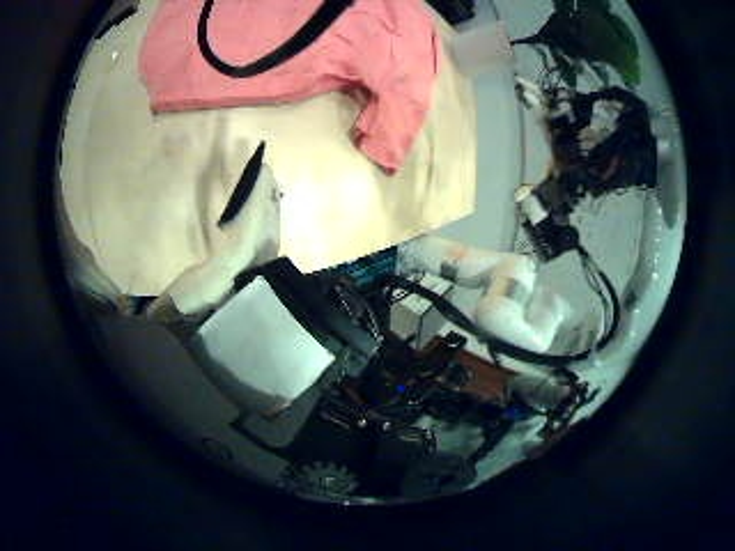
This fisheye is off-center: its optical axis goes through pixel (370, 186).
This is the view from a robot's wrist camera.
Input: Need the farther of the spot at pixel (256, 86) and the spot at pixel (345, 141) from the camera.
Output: The spot at pixel (345, 141).
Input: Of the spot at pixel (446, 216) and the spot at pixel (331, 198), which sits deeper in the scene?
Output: The spot at pixel (446, 216).
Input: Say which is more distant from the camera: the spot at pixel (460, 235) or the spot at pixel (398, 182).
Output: The spot at pixel (460, 235).
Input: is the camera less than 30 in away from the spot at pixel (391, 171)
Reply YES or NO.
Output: YES.
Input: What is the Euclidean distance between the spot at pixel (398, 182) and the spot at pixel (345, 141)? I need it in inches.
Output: 5.6 in.
